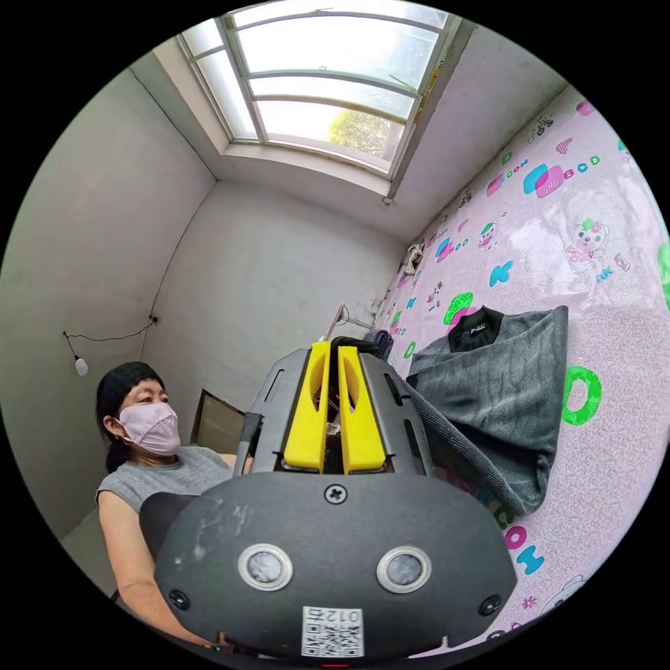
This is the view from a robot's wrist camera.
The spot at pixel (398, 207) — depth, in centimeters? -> 122.9 centimeters
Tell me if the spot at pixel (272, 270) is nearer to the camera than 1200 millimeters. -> no
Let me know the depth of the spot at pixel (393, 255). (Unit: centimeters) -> 166.7 centimeters
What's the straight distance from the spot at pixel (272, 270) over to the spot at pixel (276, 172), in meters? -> 0.902 meters
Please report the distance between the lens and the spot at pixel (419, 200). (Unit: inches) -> 41.3 inches
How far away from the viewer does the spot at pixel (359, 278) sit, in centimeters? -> 167.9 centimeters
